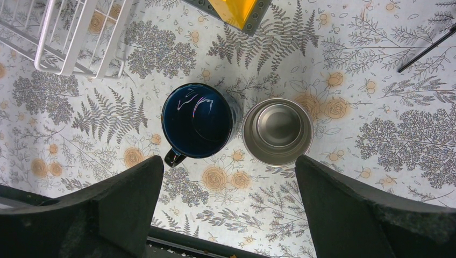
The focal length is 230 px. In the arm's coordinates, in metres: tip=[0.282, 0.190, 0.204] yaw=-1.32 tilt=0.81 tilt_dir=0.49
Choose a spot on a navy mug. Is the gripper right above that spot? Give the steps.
Navy mug: at (201, 113)
Where the gripper would land: (262, 131)
Error right in the picture ≈ -0.090 m
Error up in the picture ≈ 0.026 m
Picture right, in the arm's axes = (cos(yaw), sin(yaw)) = (cos(-1.32), sin(-1.32)) = (0.248, -0.969)
Picture up, in the arm's axes = (-sin(yaw), cos(yaw)) = (0.969, 0.248)
Move = error right × picture right + error up × picture up = -0.090 × (0.248, -0.969) + 0.026 × (0.969, 0.248) = (0.003, 0.094) m
Target = tip + move = (0.282, 0.190) + (0.003, 0.094) = (0.285, 0.284) m
Distance to move = √(0.003² + 0.094²) = 0.094 m
Lined up (within 0.02 m)? 0.094 ≥ 0.02, so no
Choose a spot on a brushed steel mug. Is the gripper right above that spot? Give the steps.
Brushed steel mug: at (277, 128)
Where the gripper would land: (262, 131)
Error right in the picture ≈ 0.022 m
Error up in the picture ≈ 0.004 m
Picture right, in the arm's axes = (cos(yaw), sin(yaw)) = (cos(-1.32), sin(-1.32)) = (0.248, -0.969)
Picture up, in the arm's axes = (-sin(yaw), cos(yaw)) = (0.969, 0.248)
Move = error right × picture right + error up × picture up = 0.022 × (0.248, -0.969) + 0.004 × (0.969, 0.248) = (0.009, -0.020) m
Target = tip + move = (0.282, 0.190) + (0.009, -0.020) = (0.291, 0.170) m
Distance to move = √(0.009² + (-0.020)²) = 0.022 m
Lined up (within 0.02 m)? 0.022 ≥ 0.02, so no
